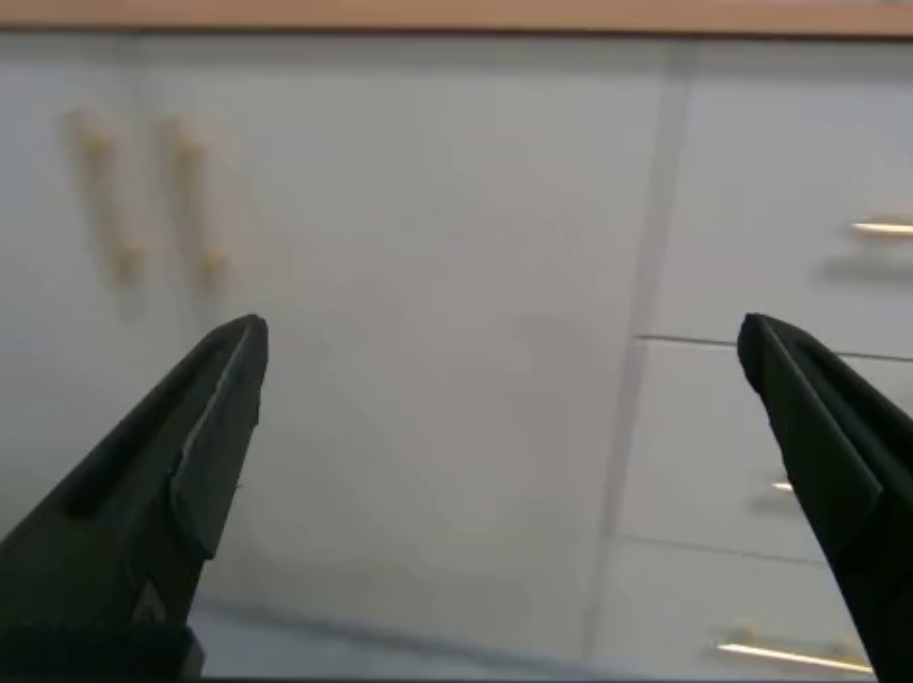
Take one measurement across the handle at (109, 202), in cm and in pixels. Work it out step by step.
True span ≈ 14.8 cm
Edge pixels: (84, 110), (130, 279)
Span in the image = √((130 - 84)² + (279 - 110)²) = 175 px
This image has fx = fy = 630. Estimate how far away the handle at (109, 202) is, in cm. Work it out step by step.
Depth = focal length · true span / span in the image = 630 · 14.8 / 175 = 53.3 cm
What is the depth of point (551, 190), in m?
0.47
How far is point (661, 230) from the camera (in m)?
0.46
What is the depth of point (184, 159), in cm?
50.8
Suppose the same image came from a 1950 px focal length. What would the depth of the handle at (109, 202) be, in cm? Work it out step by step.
Depth = focal length · true span / span in the image = 1950 · 14.8 / 175 = 164.9 cm
